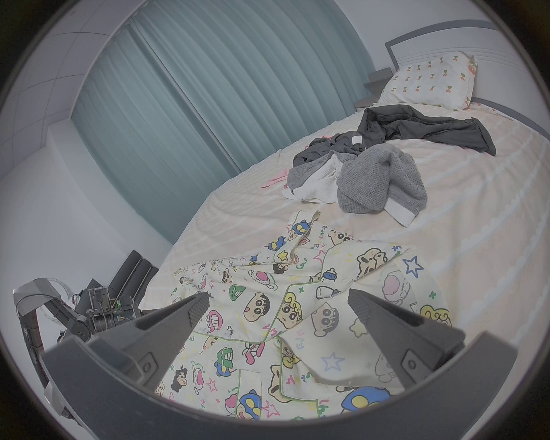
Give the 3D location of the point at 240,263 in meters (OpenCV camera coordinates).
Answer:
(-0.078, 0.100, 0.331)

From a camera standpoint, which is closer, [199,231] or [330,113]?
[199,231]

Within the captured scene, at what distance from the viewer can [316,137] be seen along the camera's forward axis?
0.820m

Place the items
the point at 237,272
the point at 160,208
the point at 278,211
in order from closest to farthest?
the point at 237,272
the point at 278,211
the point at 160,208

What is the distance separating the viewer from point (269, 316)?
0.202 metres

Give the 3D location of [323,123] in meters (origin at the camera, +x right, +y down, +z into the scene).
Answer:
(0.453, -0.896, 1.188)

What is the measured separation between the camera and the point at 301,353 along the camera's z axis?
14.4 cm

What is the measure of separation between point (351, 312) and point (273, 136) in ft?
4.684

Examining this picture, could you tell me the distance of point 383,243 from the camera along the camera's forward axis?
178 millimetres

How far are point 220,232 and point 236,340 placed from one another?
40.9cm

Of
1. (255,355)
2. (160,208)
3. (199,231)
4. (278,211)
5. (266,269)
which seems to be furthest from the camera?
(160,208)

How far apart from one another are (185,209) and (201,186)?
1.486ft

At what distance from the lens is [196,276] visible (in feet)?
1.322

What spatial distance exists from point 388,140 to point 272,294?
1.848ft

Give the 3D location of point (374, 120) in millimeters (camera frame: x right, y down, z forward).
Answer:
(310, -307, 350)

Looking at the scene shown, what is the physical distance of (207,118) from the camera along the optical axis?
1.132m

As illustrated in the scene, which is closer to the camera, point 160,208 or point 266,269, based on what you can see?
point 266,269

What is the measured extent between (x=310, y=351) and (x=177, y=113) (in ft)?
5.847

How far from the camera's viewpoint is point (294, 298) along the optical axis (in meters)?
0.198

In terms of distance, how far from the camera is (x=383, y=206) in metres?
0.227

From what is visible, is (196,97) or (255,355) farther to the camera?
(196,97)

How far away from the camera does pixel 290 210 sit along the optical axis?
1.297 feet

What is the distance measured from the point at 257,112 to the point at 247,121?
0.400 feet
